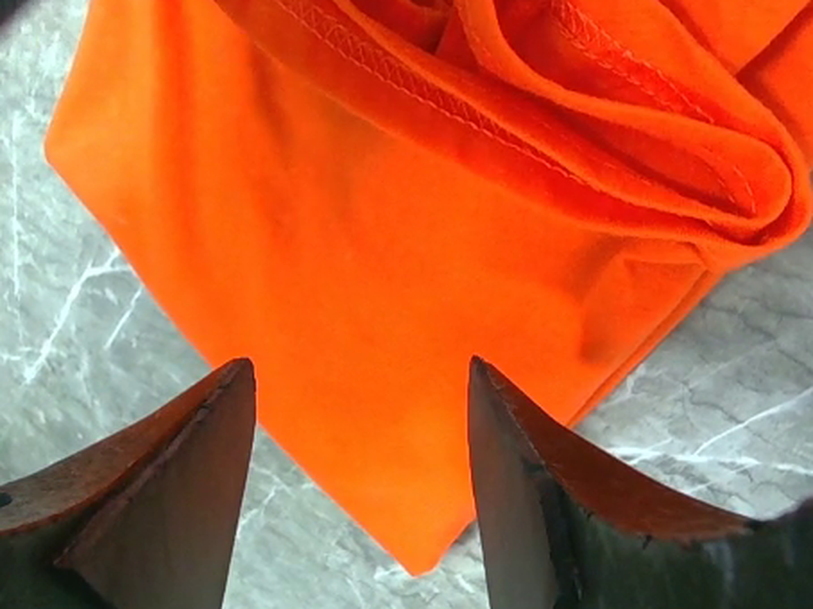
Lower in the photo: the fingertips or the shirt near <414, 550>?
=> the shirt near <414, 550>
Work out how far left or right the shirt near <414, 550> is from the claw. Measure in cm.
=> right: 1.6 cm
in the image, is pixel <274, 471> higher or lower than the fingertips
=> lower
